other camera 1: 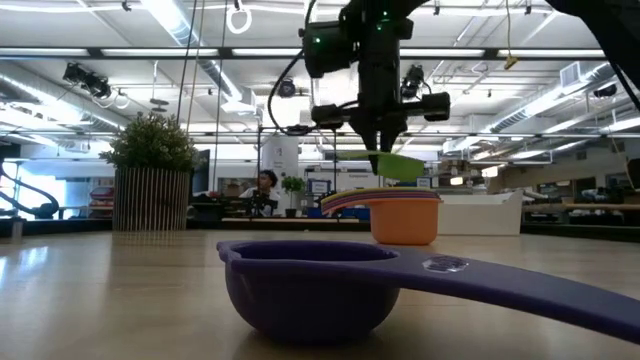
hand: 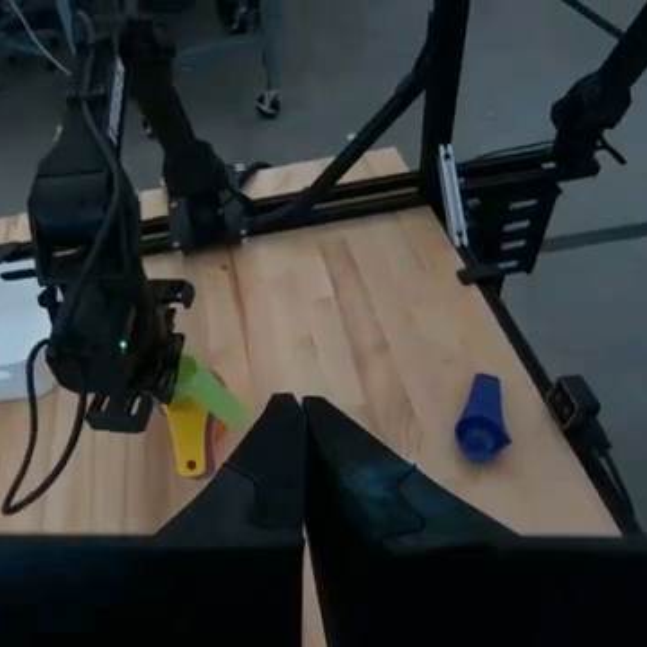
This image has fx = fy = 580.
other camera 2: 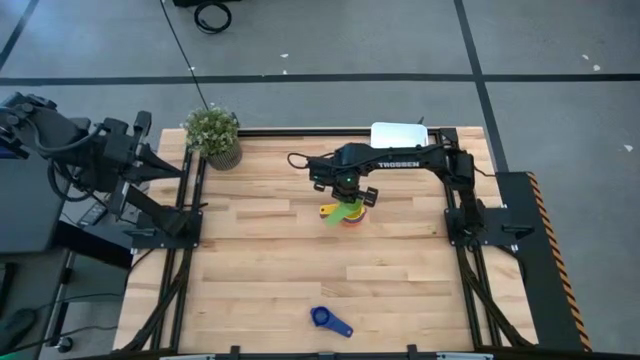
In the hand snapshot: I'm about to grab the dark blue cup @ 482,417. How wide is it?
About 5.1 cm
